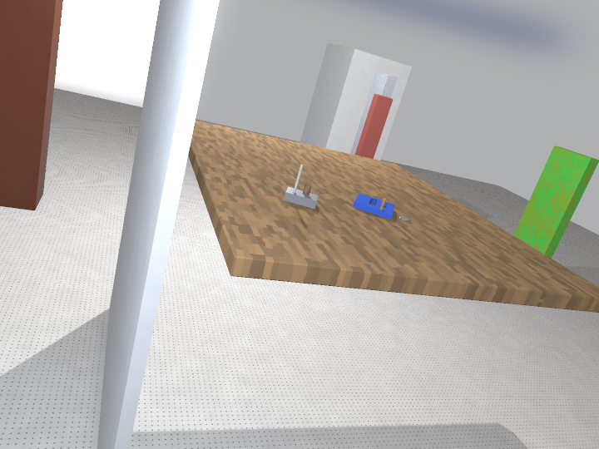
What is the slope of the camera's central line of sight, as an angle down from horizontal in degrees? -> 19
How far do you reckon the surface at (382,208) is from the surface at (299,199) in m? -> 0.193
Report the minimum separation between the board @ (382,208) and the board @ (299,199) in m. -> 0.092
